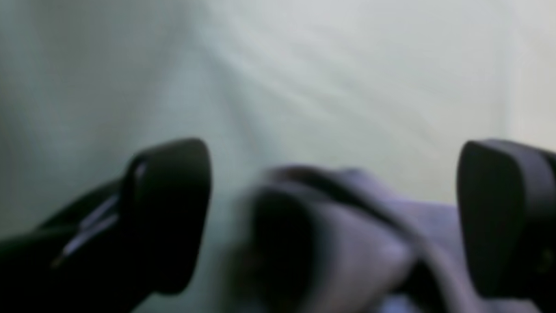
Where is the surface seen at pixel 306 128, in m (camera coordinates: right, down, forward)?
(0.017, -0.016, 0.218)

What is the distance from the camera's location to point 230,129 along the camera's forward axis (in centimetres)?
20.4

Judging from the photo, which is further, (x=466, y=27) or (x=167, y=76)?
(x=466, y=27)

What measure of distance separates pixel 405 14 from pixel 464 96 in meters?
0.08

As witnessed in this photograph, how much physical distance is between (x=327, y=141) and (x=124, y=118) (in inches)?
4.13

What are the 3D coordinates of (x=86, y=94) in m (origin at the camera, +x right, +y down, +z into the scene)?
(-0.086, -0.027, 0.189)

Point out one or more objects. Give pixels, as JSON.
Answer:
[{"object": "t-shirt", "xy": [343, 258]}]

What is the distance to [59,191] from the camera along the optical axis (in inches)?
6.60

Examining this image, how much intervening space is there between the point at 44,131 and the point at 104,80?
36mm

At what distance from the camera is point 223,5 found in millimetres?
237

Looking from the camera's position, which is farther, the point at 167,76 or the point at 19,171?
the point at 167,76

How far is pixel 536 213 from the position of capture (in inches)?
2.50

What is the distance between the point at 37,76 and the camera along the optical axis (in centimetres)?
18.6

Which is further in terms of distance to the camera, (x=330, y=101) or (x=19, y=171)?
(x=330, y=101)

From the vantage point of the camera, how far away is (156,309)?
16.0 cm

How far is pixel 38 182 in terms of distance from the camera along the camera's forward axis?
0.17 metres

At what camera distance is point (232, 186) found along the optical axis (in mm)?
184

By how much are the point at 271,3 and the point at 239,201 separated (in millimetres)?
141
